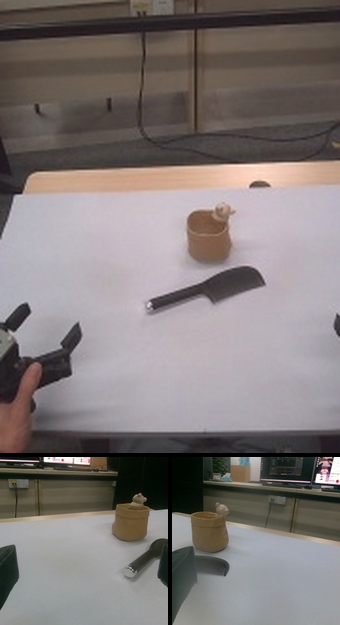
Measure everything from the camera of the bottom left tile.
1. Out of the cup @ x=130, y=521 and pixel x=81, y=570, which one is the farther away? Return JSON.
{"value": "cup @ x=130, y=521"}
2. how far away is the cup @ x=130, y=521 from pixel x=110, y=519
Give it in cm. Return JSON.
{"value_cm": 15.8}
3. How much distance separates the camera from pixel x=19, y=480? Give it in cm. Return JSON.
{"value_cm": 126.2}
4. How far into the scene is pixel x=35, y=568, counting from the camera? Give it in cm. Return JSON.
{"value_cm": 25.6}
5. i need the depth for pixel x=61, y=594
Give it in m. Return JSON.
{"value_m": 0.213}
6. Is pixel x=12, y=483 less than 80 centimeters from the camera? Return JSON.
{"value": false}
